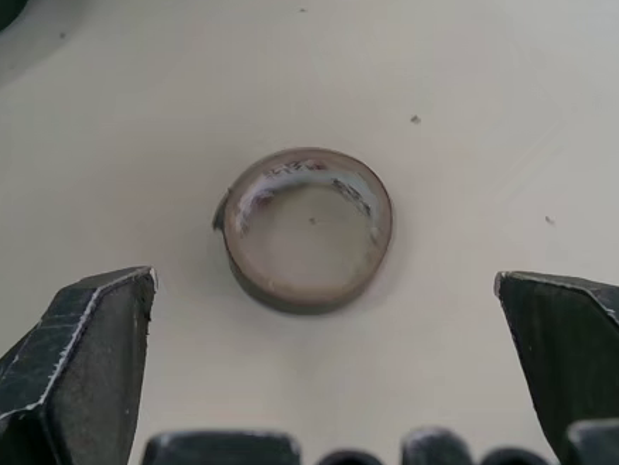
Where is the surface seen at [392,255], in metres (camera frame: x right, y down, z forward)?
(0.027, 0.008, 0.188)

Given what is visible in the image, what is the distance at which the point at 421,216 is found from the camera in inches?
7.62

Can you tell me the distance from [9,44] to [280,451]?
21.3 cm

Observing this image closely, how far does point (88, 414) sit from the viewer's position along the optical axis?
66mm

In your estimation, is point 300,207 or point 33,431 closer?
point 33,431

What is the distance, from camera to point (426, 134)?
0.677ft

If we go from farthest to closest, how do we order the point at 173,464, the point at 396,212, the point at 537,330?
the point at 396,212
the point at 537,330
the point at 173,464

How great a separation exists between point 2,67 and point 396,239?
158mm

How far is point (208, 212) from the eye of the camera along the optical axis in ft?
0.624

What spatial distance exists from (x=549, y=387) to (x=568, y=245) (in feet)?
0.377

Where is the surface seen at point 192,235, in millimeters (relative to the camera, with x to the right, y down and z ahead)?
(-39, 1, 186)

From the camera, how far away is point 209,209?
7.50 inches

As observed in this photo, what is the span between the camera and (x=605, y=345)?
0.238 ft

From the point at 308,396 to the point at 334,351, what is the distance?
0.64 inches

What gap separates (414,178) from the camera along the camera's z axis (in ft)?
0.654

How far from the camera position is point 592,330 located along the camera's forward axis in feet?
0.248

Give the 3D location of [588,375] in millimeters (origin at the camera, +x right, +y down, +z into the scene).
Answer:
(38, 19, 76)

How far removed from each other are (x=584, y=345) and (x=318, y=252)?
0.106 metres

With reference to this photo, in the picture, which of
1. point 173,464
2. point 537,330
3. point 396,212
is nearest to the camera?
point 173,464

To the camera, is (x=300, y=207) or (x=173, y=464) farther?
(x=300, y=207)

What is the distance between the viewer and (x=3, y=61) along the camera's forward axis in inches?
8.20

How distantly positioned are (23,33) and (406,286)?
17.1cm

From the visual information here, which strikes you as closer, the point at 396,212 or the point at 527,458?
the point at 527,458
